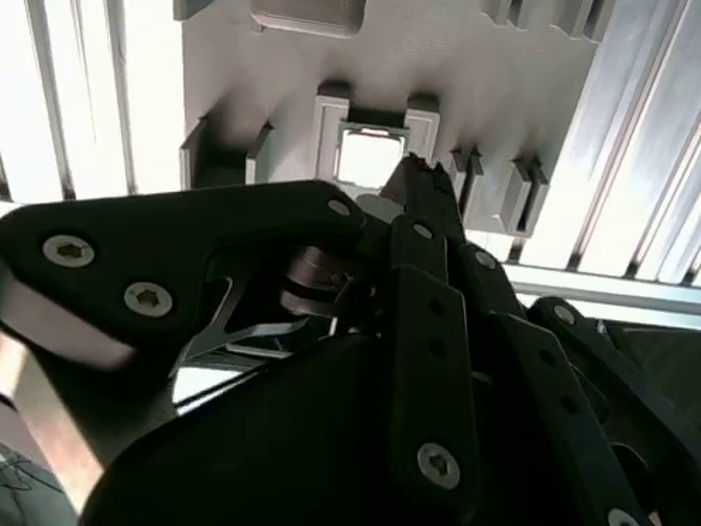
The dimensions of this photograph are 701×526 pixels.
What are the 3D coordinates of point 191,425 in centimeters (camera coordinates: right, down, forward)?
(-1.8, 1.9, 6.7)

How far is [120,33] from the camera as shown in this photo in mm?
285

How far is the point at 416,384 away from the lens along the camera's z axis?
0.249 feet

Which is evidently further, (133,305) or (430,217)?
(430,217)

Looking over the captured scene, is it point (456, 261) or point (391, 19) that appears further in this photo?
point (391, 19)

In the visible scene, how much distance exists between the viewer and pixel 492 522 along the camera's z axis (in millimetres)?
69

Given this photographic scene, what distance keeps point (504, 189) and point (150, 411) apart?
27.4 centimetres

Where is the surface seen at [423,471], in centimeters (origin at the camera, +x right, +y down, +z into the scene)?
(0.8, 2.4, 6.4)

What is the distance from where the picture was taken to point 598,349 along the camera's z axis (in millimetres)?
113

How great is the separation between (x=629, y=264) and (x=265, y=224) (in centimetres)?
32.0

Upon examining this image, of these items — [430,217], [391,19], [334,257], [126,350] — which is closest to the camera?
[126,350]

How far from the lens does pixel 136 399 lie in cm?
7.6

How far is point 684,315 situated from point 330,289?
1.141 ft

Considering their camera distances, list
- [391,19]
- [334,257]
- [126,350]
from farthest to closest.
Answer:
[391,19] > [334,257] > [126,350]

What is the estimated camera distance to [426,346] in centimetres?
8.4

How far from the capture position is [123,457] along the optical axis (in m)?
0.062

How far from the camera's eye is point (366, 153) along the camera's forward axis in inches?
11.61

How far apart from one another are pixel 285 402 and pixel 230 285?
0.031 metres

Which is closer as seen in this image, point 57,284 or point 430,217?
point 57,284

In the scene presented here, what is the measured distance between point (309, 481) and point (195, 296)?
3.0cm

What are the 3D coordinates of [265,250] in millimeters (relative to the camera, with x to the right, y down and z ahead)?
(-15, -2, 101)

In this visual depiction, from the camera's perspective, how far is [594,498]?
2.70 inches

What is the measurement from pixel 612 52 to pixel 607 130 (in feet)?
0.141
